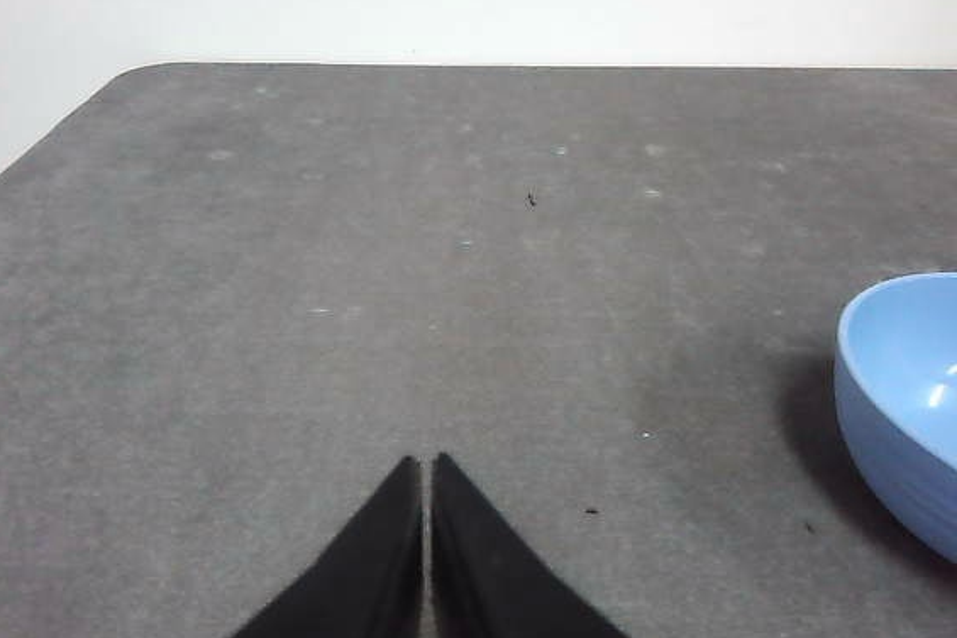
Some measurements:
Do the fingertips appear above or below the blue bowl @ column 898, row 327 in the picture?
below

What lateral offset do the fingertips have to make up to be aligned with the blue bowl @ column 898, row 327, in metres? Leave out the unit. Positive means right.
0.175

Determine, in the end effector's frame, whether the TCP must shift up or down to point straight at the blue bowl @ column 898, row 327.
down

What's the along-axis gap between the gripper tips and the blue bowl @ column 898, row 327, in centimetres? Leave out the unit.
16.1

